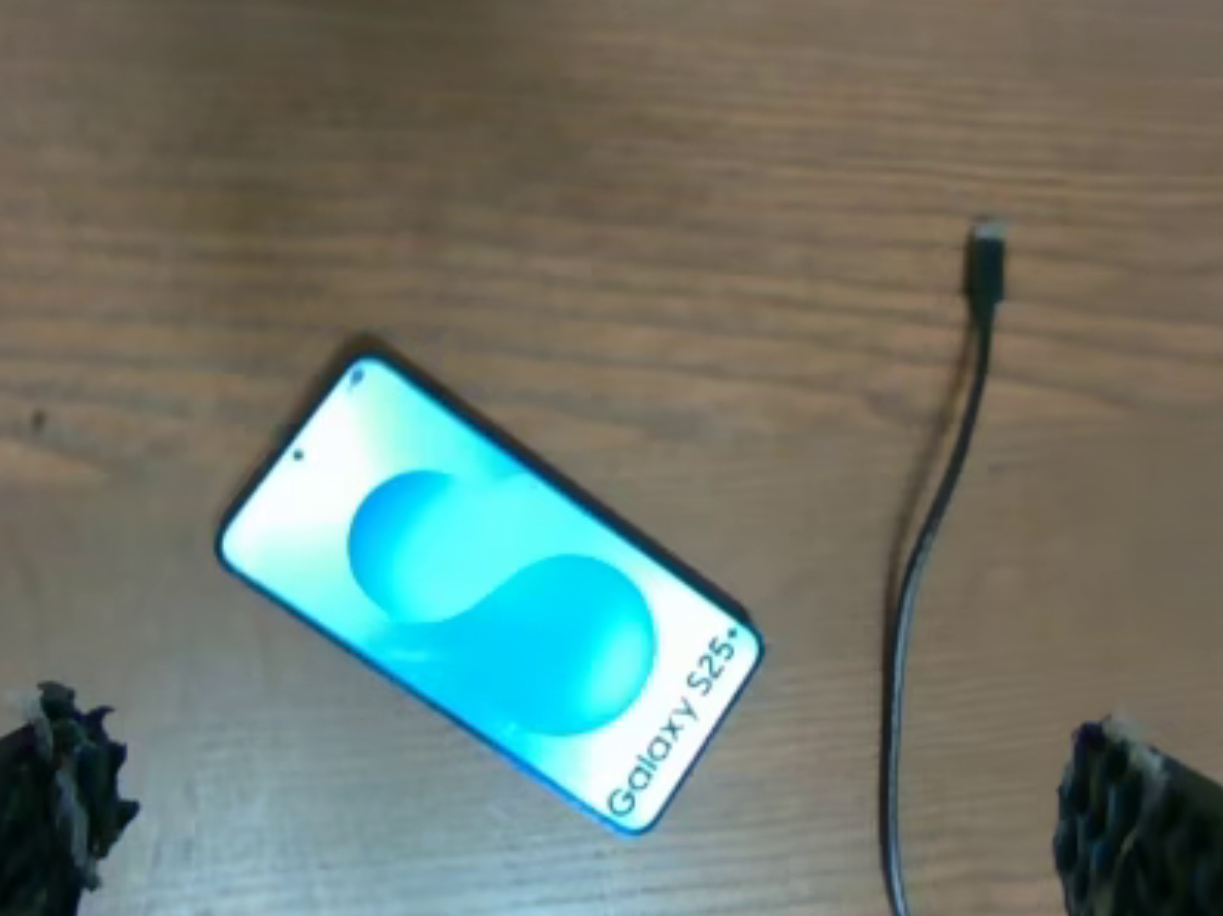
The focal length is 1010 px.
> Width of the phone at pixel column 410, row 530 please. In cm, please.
7.6
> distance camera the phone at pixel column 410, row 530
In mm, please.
295
